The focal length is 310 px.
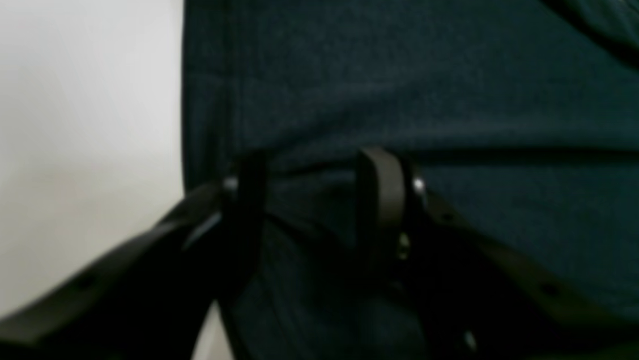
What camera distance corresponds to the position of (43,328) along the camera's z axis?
44 mm

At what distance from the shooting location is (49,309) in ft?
0.16

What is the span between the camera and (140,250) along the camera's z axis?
6.3cm

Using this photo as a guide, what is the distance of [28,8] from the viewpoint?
107mm

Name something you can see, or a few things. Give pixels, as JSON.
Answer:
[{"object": "shirt", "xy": [456, 84]}]

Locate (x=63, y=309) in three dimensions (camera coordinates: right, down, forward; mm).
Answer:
(-42, 21, 48)

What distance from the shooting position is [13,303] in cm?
9.4

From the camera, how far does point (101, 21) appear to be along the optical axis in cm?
11.3

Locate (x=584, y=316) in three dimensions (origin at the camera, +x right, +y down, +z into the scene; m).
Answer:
(0.044, 0.022, 0.050)

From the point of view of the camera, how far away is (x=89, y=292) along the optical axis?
0.05m

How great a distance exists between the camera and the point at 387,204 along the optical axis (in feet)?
0.29
